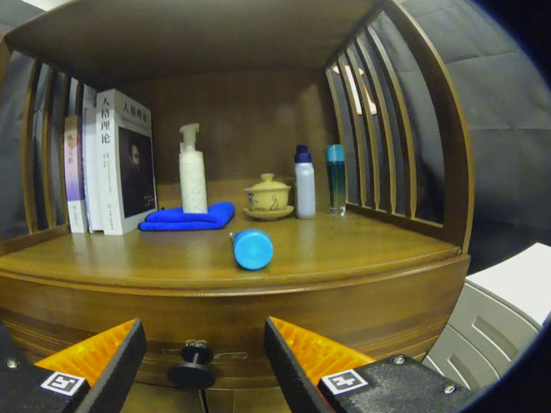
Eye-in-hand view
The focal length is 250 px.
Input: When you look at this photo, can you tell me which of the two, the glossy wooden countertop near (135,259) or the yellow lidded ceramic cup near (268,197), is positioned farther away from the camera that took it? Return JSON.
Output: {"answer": "yellow lidded ceramic cup"}
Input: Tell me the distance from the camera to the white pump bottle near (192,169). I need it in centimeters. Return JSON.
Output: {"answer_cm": 41.3}
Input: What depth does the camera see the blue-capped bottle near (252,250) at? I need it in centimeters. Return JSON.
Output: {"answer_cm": 19.8}
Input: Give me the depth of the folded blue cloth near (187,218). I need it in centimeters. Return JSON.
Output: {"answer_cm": 36.9}
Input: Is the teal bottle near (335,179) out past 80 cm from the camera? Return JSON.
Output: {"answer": false}
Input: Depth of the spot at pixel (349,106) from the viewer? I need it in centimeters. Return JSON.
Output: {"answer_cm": 43.3}
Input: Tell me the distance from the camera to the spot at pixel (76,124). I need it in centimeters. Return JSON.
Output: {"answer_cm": 31.7}
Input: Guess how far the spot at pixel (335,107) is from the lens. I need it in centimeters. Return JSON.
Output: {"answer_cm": 50.5}
